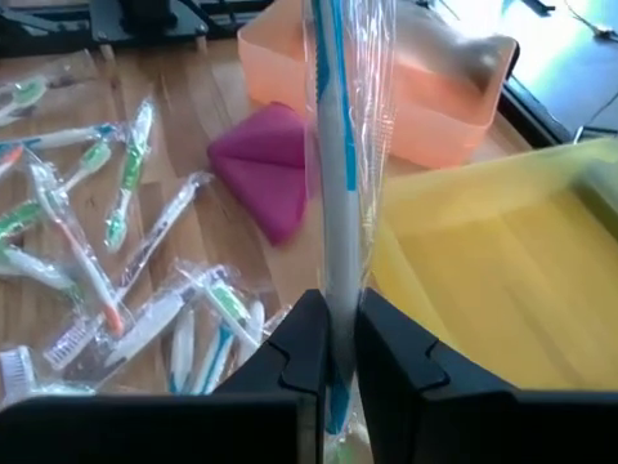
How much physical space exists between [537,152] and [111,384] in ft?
1.181

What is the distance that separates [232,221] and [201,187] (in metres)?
0.046

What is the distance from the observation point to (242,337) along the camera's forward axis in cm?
27.8

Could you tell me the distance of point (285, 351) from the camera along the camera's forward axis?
2.74 inches

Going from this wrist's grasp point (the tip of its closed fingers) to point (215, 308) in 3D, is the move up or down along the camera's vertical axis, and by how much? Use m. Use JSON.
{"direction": "down", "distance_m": 0.034}

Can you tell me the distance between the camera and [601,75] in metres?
2.324

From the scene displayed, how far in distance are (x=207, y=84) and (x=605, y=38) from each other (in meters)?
3.098

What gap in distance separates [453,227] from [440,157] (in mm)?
71

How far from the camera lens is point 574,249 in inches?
14.37

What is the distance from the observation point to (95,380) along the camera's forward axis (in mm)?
247

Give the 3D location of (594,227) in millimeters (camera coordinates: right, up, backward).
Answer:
(261, 4, -382)

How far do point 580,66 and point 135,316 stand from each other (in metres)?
2.846

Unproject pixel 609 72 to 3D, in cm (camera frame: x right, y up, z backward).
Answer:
(169.6, 89.9, -235.1)

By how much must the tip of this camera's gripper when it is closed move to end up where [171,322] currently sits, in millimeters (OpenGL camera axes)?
(-101, -42, -166)

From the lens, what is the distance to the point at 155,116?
16.24 inches

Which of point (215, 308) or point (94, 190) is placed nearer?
point (215, 308)

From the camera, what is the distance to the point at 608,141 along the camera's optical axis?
36.9 centimetres

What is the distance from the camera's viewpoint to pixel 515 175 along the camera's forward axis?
354 mm

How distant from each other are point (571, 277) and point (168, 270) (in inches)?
12.83

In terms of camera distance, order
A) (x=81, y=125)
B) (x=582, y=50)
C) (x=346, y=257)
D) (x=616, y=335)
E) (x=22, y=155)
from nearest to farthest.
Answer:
1. (x=346, y=257)
2. (x=616, y=335)
3. (x=22, y=155)
4. (x=81, y=125)
5. (x=582, y=50)

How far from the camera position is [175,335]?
272 millimetres

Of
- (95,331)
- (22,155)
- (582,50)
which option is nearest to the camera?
(95,331)

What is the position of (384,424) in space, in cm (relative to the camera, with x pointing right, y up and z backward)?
(1.3, -3.4, -7.3)

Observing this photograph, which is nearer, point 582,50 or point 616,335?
point 616,335

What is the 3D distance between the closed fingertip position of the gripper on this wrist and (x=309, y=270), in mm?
219

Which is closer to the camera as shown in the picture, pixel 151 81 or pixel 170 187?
pixel 170 187

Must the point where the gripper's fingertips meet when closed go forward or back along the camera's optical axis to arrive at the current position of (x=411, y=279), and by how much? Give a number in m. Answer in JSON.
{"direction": "forward", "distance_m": 0.147}
